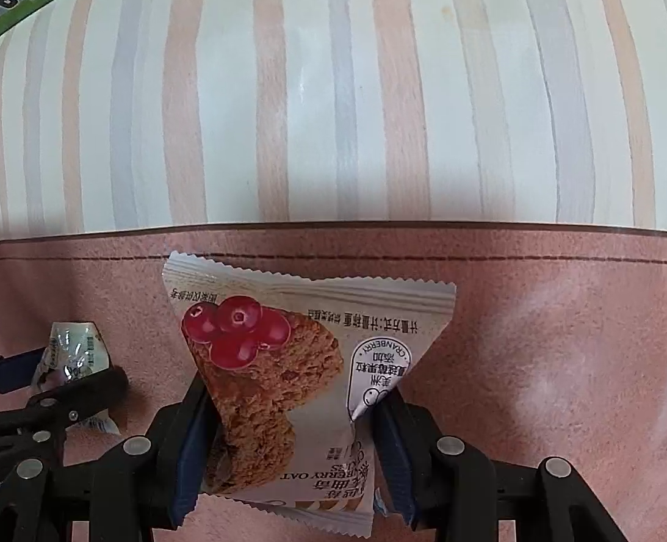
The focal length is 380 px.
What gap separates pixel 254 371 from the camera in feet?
0.285

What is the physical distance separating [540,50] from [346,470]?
14.4cm

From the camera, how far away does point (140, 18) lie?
0.114m

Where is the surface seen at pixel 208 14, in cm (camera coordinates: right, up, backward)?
(-4.4, 9.7, -11.2)

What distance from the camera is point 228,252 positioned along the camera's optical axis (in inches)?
5.02

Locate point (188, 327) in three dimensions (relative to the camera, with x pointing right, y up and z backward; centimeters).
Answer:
(-3.5, -1.4, -8.6)

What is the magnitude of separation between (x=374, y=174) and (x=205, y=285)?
6.2 centimetres

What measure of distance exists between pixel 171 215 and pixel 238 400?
0.255ft

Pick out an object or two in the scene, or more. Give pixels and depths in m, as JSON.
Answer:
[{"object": "cranberry oat bar packet", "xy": [295, 369], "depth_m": 0.088}, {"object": "green packet", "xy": [75, 357], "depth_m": 0.143}]

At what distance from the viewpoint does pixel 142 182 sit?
5.08 inches

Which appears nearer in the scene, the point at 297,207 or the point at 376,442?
the point at 376,442

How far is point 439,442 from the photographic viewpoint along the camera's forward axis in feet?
0.249

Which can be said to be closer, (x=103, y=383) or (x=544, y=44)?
(x=544, y=44)

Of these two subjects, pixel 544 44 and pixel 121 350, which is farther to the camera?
pixel 121 350

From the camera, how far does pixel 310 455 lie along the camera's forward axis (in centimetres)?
9.0

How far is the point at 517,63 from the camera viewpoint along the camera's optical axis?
9.9cm

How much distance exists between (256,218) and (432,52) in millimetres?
82

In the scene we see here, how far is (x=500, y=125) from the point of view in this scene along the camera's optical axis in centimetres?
10.4
